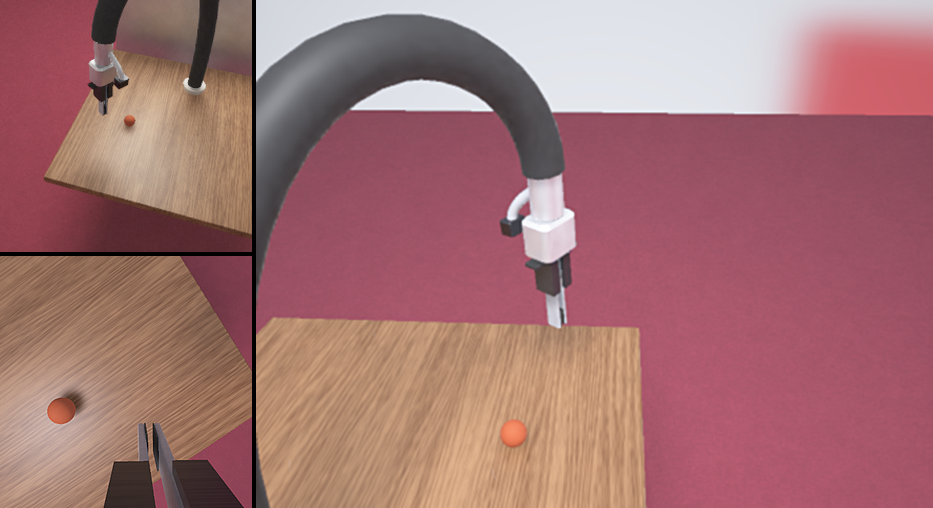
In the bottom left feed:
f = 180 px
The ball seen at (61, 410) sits 25.9 cm from the camera.
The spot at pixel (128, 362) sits 28.7 cm from the camera.
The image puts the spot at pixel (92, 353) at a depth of 28.7 cm.
